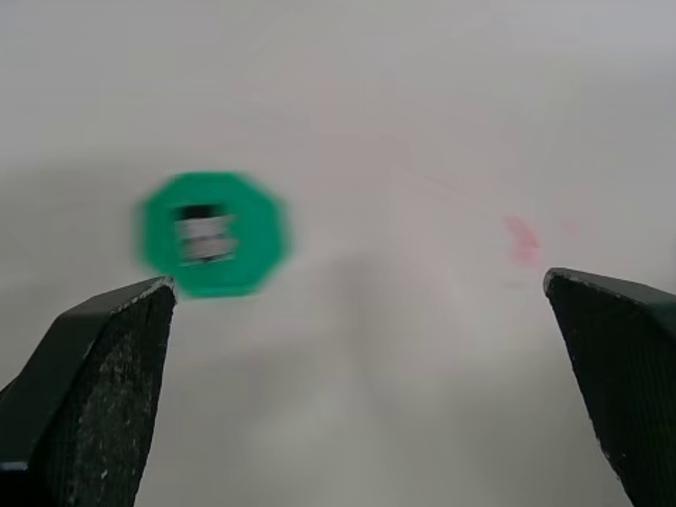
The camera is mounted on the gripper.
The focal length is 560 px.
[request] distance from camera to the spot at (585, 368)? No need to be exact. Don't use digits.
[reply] nine centimetres
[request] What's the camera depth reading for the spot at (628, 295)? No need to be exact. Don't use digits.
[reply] eight centimetres
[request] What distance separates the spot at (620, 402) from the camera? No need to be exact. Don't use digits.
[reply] eight centimetres
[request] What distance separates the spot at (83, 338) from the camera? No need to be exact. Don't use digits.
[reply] seven centimetres
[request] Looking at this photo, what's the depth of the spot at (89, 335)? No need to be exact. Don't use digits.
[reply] seven centimetres
